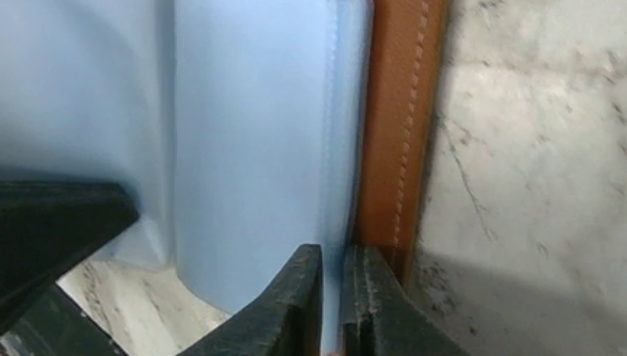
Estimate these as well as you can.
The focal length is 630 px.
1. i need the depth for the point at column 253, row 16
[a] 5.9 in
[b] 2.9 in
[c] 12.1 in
[a] 5.9 in
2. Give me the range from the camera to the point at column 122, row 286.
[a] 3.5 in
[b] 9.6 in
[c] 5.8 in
[b] 9.6 in
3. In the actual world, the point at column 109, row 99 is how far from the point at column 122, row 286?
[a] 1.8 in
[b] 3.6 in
[b] 3.6 in
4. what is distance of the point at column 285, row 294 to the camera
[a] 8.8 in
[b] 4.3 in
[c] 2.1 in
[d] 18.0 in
[b] 4.3 in
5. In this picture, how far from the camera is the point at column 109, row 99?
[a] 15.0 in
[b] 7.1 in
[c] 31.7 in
[b] 7.1 in
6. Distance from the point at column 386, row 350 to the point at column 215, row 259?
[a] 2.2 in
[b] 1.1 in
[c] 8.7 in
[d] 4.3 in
[d] 4.3 in
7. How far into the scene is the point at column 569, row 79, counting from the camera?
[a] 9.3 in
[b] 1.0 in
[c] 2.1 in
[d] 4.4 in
[d] 4.4 in
